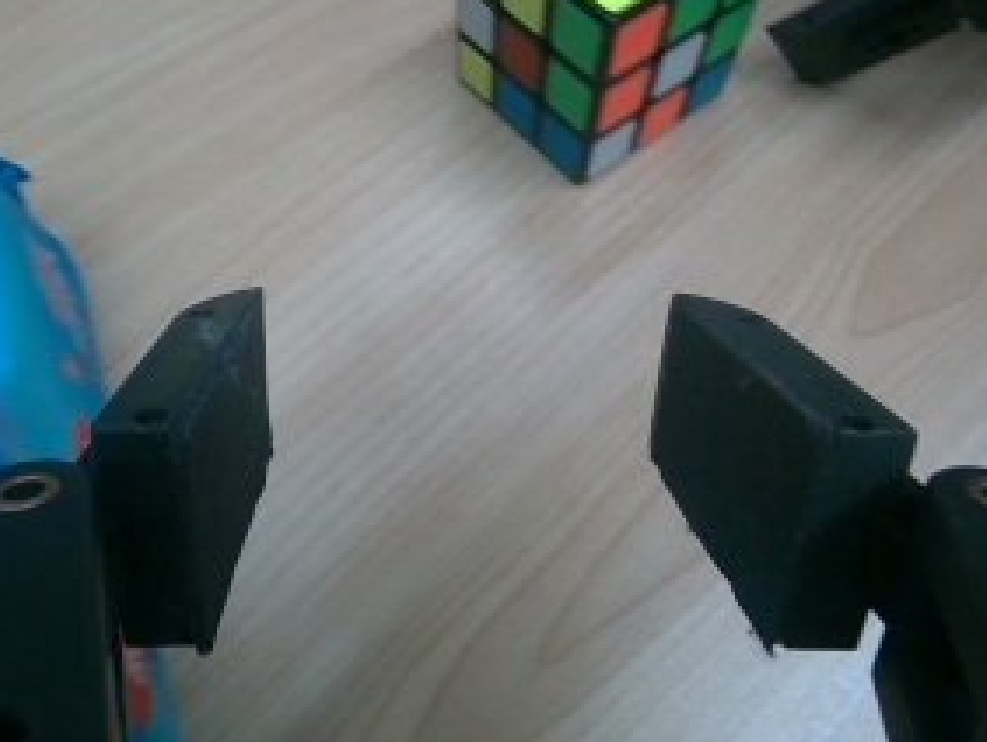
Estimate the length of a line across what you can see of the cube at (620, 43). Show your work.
Physical span ≈ 7.4 cm
Edges: (460, 43), (740, 43)
Apparent span = 740 - 460 = 280 px
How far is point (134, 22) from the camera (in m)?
0.259
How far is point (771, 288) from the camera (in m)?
0.191
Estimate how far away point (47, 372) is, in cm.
14.8
